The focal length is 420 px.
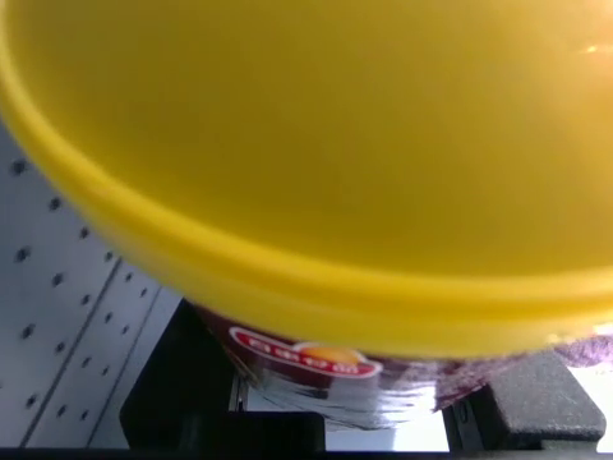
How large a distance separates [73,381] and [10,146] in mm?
125

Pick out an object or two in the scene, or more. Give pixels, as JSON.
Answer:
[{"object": "lid", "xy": [339, 166]}]

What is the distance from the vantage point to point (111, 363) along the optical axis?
242mm

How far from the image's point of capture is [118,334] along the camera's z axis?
0.796 feet

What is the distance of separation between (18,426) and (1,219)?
3.82 inches

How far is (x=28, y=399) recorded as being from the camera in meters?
0.189

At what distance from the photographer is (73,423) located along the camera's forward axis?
218 millimetres

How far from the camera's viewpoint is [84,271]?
20.8 centimetres

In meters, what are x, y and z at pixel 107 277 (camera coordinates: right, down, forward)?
(-0.109, 0.026, 0.227)

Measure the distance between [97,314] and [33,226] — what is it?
70 mm

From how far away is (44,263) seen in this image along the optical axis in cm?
18.0

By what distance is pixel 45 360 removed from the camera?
19.2cm

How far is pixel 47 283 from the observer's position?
0.185 meters

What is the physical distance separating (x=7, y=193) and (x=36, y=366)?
83 millimetres

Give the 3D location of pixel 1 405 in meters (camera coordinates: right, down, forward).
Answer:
(-0.129, 0.074, 0.172)
